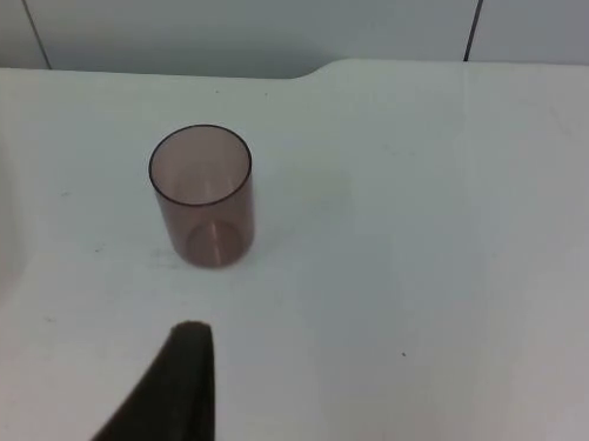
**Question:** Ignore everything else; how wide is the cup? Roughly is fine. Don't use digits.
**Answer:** Six centimetres

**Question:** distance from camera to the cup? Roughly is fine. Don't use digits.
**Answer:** Fifty-two centimetres

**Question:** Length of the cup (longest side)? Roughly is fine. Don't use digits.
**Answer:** Eleven centimetres

